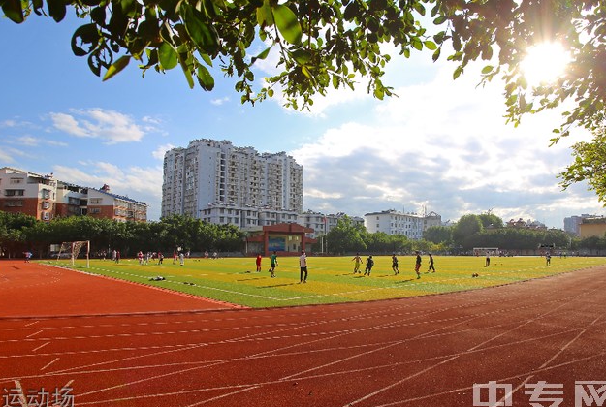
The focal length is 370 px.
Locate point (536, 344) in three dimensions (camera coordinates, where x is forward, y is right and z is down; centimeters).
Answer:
(890, 567, 343)

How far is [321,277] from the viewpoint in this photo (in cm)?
2687

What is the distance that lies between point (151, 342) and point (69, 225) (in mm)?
63938

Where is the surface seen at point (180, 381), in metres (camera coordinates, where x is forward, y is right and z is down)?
(6.39, -2.11, 3.07)

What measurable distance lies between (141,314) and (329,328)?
6769 millimetres

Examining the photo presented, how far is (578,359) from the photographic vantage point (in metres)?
7.79

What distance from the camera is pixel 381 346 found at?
8609 mm

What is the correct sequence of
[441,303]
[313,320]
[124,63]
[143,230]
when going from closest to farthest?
1. [124,63]
2. [313,320]
3. [441,303]
4. [143,230]

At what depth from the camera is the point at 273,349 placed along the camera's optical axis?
27.5 ft

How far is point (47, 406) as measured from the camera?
217 inches

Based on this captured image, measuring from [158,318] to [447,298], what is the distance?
12046 millimetres

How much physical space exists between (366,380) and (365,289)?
13.6m

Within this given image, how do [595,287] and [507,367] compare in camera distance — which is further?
[595,287]

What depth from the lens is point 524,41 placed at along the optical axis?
555 centimetres

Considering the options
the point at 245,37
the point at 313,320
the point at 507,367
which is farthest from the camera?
the point at 313,320

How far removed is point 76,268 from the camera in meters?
36.5

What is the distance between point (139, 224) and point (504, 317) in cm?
6764

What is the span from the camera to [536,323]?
1148cm

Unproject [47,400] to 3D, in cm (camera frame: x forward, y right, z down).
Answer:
(573, -393, 305)

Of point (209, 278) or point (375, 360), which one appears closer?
point (375, 360)

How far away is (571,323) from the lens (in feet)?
37.7

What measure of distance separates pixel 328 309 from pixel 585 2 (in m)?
11.3

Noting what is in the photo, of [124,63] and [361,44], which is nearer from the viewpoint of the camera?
[124,63]
